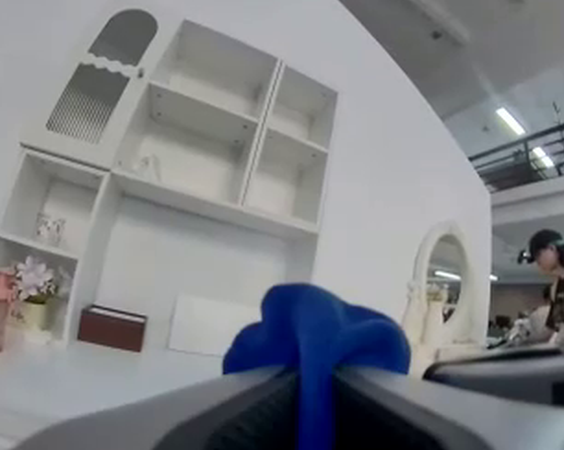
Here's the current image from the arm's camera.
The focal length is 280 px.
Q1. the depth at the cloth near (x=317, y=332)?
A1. 10.2 cm

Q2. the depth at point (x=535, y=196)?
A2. 298.1 cm

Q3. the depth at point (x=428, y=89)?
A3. 528.7 cm

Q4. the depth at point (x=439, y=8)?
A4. 383.5 cm

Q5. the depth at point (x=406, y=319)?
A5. 140.9 cm

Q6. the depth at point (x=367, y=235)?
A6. 138.8 cm

